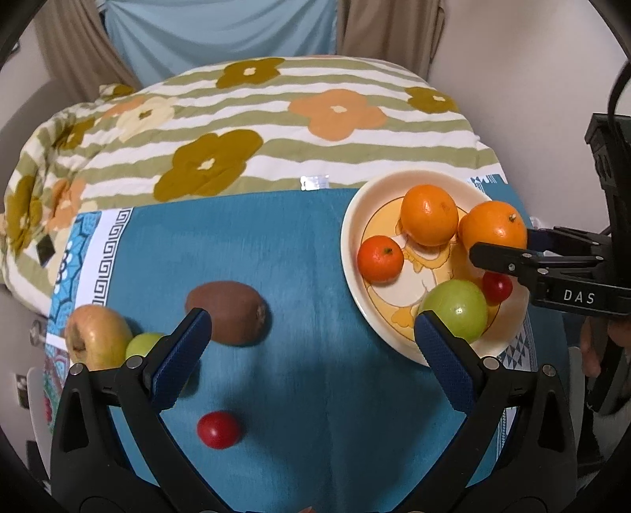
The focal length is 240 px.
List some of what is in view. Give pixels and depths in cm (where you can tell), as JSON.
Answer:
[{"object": "red tomato", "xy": [217, 429], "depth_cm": 12.2}, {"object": "brown kiwi", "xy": [227, 311], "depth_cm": 15.8}, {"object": "small green apple", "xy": [143, 345], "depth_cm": 12.9}, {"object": "blue cloth", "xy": [295, 252], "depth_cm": 22.1}, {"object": "yellow apple", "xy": [96, 337]}]

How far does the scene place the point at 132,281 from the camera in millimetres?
199

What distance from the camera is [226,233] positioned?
9.09 inches

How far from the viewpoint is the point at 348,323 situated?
0.189 meters

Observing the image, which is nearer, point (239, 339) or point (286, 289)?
point (239, 339)

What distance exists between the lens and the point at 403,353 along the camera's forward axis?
145 millimetres

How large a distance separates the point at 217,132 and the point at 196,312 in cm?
63.2

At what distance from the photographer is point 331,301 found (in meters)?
0.199

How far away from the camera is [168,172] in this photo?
53.9 centimetres

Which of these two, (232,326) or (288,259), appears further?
(288,259)

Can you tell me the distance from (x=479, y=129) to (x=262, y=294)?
1.066 meters

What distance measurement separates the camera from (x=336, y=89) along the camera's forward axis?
70.9 cm

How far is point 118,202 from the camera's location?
49.0 centimetres

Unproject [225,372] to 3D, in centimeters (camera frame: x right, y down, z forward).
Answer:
(-7.1, 10.5, 16.6)

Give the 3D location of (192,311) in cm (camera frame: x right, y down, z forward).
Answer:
(-5.5, 3.2, 9.7)

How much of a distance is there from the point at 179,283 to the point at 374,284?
17.8 cm

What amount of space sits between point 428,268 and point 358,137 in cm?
49.2

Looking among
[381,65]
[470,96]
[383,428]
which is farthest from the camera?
[381,65]
